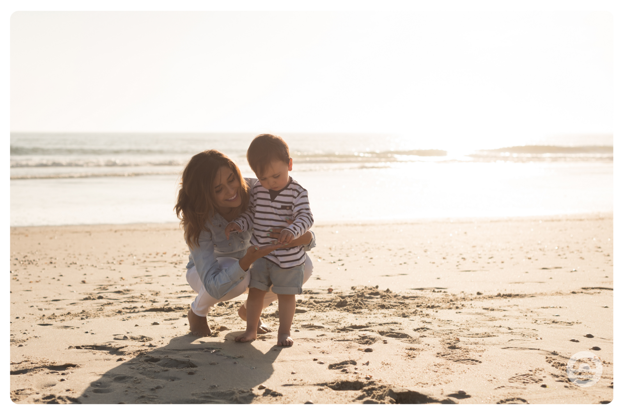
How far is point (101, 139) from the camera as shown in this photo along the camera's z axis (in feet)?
172

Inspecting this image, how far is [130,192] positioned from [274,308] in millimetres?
9954

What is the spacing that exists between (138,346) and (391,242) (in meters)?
4.42

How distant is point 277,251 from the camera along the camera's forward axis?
10.2ft

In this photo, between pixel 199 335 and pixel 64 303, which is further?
pixel 64 303

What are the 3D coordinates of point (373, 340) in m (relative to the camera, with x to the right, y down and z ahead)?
(0.39, 0.83, 3.18)

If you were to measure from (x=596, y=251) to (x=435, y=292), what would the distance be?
9.59ft

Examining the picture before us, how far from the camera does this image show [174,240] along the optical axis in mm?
7289

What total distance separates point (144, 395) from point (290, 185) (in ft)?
4.67

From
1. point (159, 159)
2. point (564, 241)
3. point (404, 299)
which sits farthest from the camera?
point (159, 159)

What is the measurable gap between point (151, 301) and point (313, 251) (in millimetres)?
2625

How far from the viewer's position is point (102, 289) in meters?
4.68

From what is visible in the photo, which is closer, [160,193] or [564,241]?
[564,241]

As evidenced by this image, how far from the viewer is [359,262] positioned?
18.9ft

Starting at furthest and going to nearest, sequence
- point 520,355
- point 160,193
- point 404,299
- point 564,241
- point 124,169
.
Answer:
point 124,169, point 160,193, point 564,241, point 404,299, point 520,355

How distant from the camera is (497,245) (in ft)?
21.7

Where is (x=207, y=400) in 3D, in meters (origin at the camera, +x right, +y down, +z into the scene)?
(-0.48, 0.89, 2.36)

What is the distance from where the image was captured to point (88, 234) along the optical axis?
25.3 feet

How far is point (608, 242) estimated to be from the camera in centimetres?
675

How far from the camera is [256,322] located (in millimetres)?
3232

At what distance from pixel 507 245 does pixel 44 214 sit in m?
8.14

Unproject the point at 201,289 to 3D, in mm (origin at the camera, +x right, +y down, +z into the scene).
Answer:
(-728, 539, 3352)
